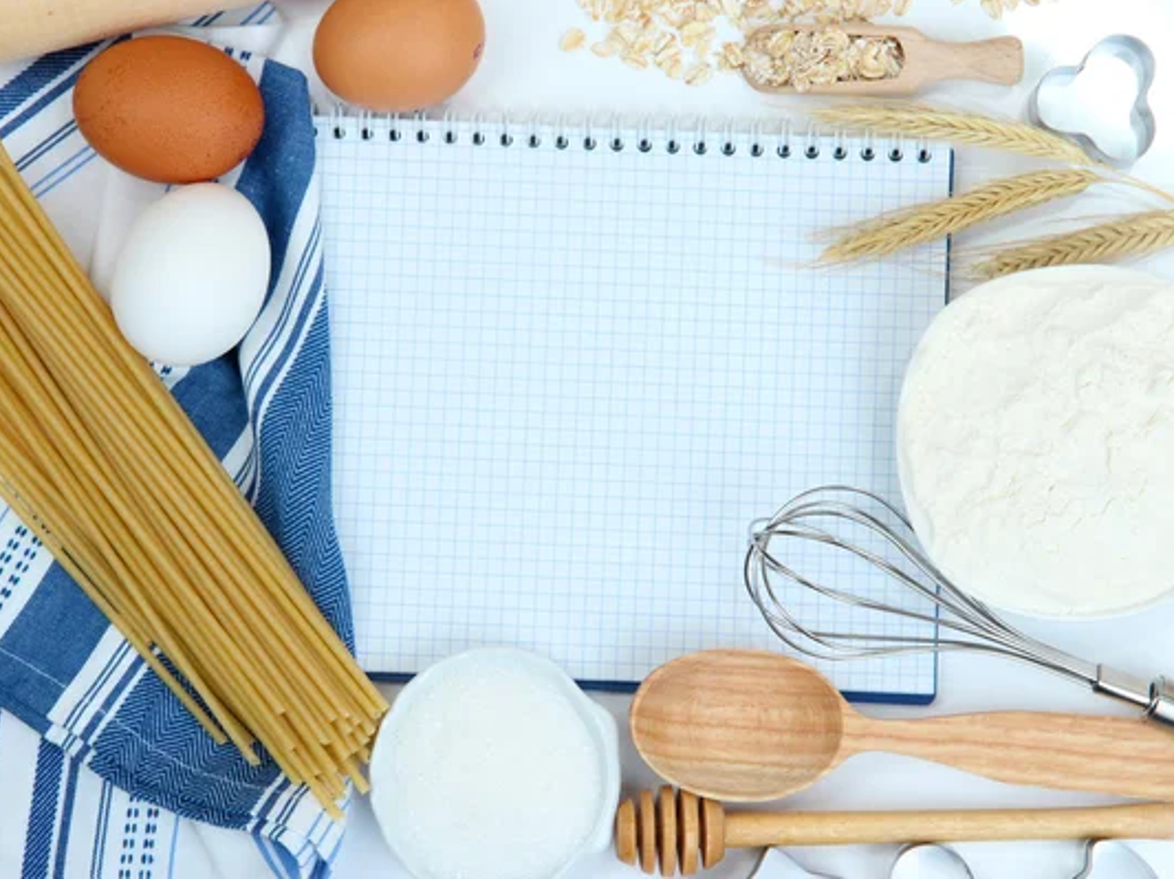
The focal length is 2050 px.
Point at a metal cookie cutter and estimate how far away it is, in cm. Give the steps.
Pixel: (1137, 113)
Edge pixels: (1084, 148), (1137, 38)
Apparent size = √((1137 - 1084)² + (148 - 38)²) = 122 px
True size ≈ 3.8 cm
Depth = focal length × true size / apparent size = 2050 × 3.8 / 122 = 63.9 cm
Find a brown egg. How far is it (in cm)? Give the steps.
Pixel: (168, 109)
Edge pixels: (75, 93), (261, 124)
Apparent size = √((261 - 75)² + (124 - 93)²) = 189 px
True size ≈ 5.5 cm
Depth = focal length × true size / apparent size = 2050 × 5.5 / 189 = 59.7 cm
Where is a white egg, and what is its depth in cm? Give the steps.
Pixel: (192, 276)
Edge pixels: (155, 360), (230, 188)
Apparent size = √((230 - 155)² + (360 - 188)²) = 188 px
True size ≈ 5.5 cm
Depth = focal length × true size / apparent size = 2050 × 5.5 / 188 = 60.0 cm
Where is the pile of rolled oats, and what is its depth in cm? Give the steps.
Pixel: (820, 58)
Edge pixels: (745, 58), (901, 56)
Apparent size = √((901 - 745)² + (58 - 56)²) = 156 px
True size ≈ 4.9 cm
Depth = focal length × true size / apparent size = 2050 × 4.9 / 156 = 64.4 cm
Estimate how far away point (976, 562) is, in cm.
60.2
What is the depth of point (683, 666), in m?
0.626
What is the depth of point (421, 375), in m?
0.643
